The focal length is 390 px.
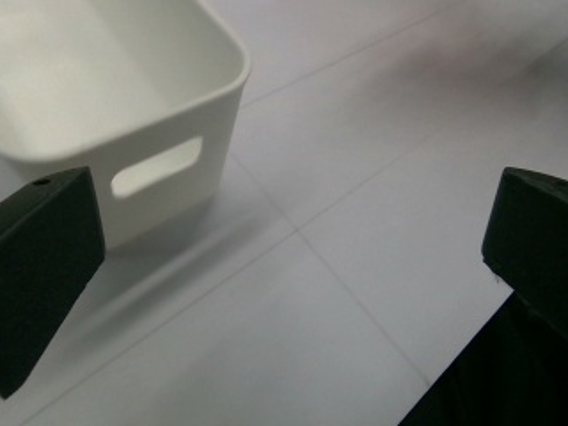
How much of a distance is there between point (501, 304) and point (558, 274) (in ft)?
0.60

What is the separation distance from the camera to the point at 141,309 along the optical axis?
189 millimetres

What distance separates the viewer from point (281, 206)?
23.3cm

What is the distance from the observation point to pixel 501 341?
23.3 centimetres

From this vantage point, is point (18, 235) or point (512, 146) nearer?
point (18, 235)

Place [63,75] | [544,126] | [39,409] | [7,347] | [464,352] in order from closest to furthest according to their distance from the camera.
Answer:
1. [7,347]
2. [39,409]
3. [464,352]
4. [63,75]
5. [544,126]

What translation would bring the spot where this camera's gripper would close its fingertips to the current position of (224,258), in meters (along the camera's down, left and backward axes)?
(0.029, 0.033, -0.103)

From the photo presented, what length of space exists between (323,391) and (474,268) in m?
0.12

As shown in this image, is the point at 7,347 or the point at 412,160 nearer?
the point at 7,347

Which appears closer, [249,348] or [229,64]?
[229,64]

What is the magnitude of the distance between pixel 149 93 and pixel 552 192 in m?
0.24

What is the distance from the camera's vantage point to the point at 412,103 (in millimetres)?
300

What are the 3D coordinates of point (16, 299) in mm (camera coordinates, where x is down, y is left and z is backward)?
(14, 44, -61)

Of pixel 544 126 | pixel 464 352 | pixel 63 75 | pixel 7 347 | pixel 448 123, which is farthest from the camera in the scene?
pixel 544 126

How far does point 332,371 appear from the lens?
0.20 metres

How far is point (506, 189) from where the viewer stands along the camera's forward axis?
0.08m

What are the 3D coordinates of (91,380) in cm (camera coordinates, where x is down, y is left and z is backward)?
(7.6, 8.7, -17.0)

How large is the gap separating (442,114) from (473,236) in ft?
0.34

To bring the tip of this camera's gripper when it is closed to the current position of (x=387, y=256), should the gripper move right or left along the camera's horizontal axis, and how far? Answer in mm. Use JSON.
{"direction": "right", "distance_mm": 62}

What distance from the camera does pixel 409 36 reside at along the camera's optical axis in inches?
13.31

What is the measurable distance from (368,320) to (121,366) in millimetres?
127

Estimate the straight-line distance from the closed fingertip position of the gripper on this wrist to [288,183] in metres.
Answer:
0.14

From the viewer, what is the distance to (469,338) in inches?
8.67

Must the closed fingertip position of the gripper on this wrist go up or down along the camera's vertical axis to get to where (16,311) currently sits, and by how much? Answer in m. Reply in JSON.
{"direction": "down", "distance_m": 0.021}

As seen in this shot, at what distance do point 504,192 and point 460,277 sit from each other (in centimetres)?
17.0

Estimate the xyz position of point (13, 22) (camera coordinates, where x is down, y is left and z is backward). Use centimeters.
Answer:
(-13.0, 18.5, -25.3)

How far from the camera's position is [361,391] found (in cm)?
19.4
